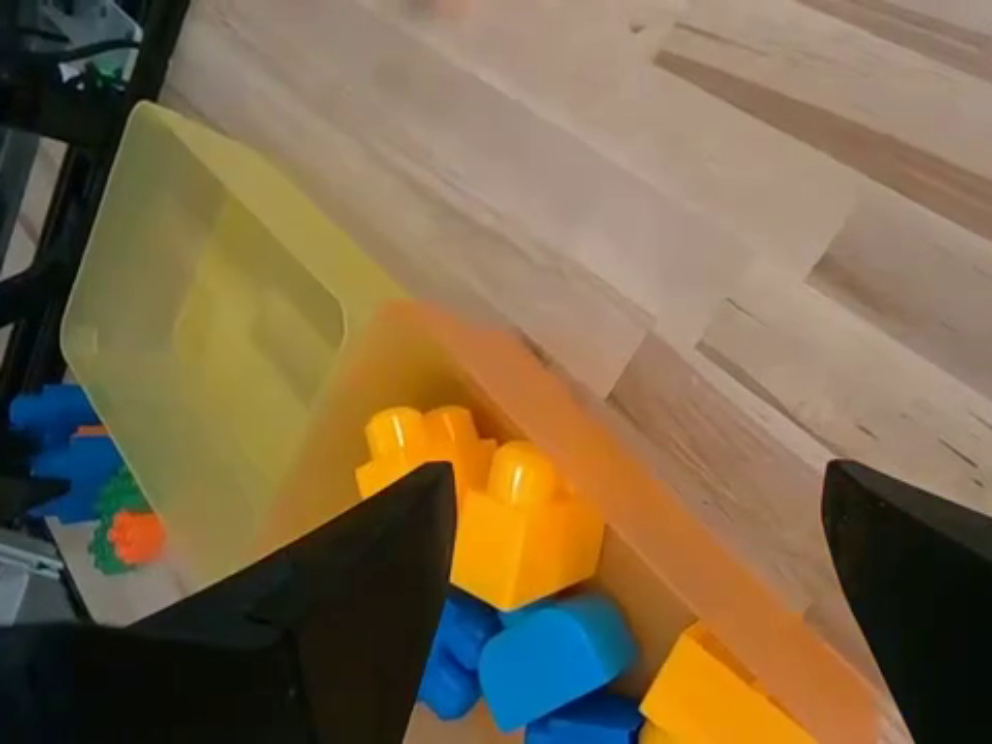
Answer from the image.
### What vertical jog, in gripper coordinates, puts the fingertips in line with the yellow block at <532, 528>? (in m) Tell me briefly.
Go 0.082 m down.

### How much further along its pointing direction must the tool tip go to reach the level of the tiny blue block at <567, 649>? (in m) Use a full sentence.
The approach-axis offset between the TCP and the tiny blue block at <567, 649> is 0.111 m.

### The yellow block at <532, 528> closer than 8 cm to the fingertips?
No

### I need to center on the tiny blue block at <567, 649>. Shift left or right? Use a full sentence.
To grasp the tiny blue block at <567, 649>, the jaws have to slide left.

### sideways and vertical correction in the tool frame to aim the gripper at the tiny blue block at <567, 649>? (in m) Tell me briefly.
Shift 0.018 m to the left and 0.137 m down.

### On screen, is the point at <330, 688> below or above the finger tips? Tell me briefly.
In the frame, the point at <330, 688> is below the finger tips.

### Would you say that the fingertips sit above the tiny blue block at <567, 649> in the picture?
Yes.

